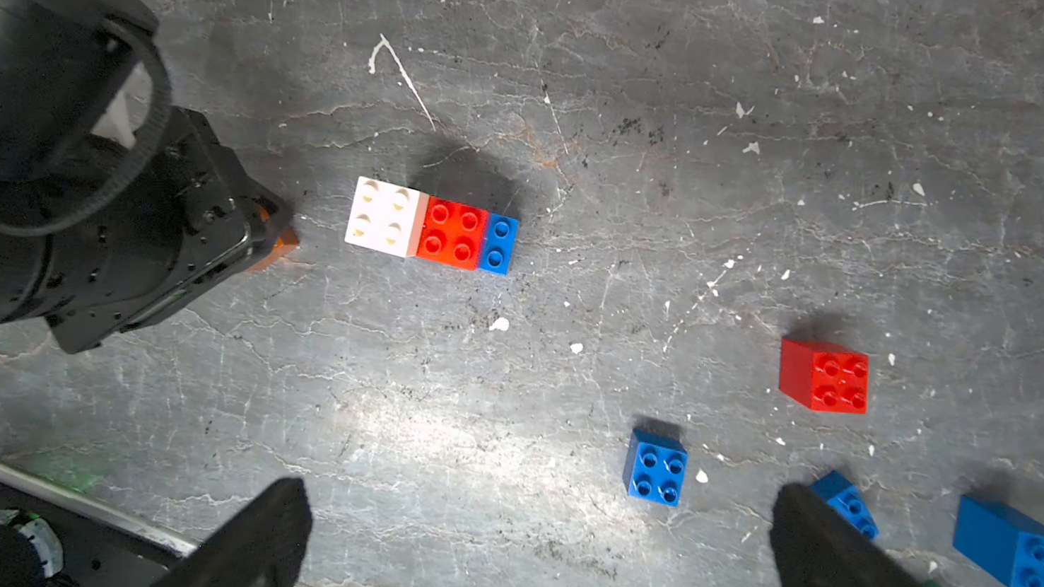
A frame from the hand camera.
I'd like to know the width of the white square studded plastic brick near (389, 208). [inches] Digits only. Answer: 1.4
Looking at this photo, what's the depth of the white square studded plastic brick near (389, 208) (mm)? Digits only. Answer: 235
